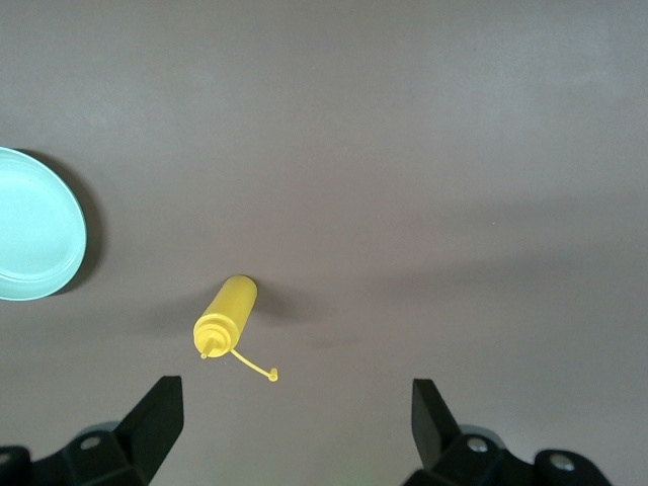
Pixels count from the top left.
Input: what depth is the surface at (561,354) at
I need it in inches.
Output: Roughly 22.9 inches.
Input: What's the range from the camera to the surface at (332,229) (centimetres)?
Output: 52.4 centimetres, roughly.
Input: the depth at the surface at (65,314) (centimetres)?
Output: The depth is 54.7 centimetres.
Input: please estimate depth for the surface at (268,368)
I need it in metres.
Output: Roughly 0.575 metres.
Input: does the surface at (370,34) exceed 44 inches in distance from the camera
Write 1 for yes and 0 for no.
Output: 0
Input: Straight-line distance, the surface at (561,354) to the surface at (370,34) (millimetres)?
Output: My estimate is 526 millimetres.
